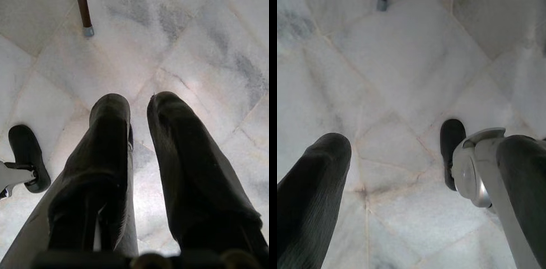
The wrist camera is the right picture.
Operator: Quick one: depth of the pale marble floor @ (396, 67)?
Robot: 0.596 metres
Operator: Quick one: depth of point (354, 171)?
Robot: 0.619 metres
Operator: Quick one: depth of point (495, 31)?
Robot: 0.586 metres
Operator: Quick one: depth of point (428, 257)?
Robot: 0.629 metres
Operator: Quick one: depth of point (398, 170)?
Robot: 0.615 metres
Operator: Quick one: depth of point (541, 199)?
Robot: 0.070 metres
